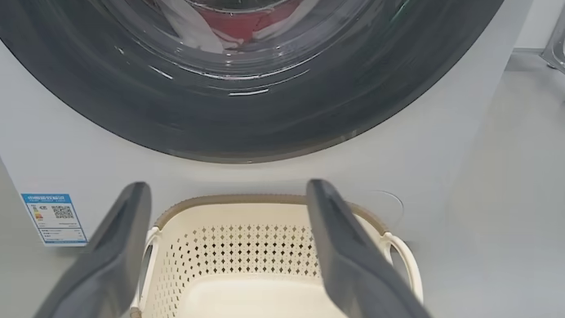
distance from the washing machine at (40, 145) to pixel (322, 73) is roughly 30.1 cm
Judging by eye, pixel (160, 198) is 46.6 cm from the camera.
The washing machine at (40, 145) lies at roughly 39.5 cm from the camera.
The estimated depth of pixel (454, 84) from the camera is 40.2 cm.
